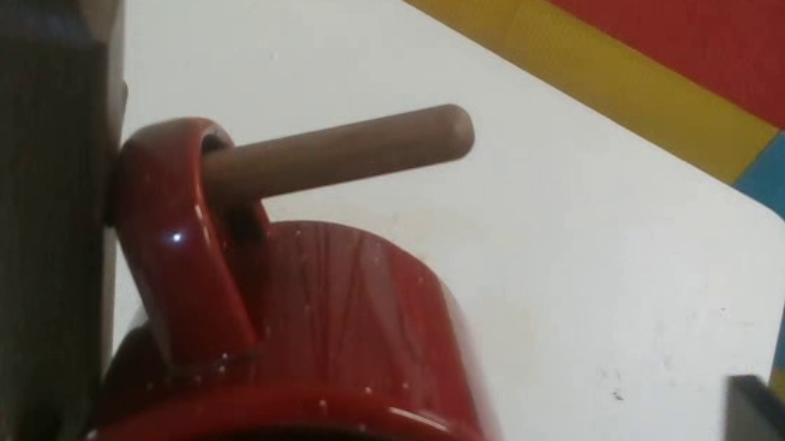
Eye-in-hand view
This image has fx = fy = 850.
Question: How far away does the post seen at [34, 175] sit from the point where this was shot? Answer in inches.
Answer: 4.8 in

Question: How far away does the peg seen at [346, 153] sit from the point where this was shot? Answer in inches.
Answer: 5.3 in

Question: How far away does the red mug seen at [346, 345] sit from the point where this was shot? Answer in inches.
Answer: 5.5 in

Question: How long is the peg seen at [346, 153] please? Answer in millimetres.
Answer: 44 mm

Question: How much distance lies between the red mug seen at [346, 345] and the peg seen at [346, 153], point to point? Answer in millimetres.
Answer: 31 mm

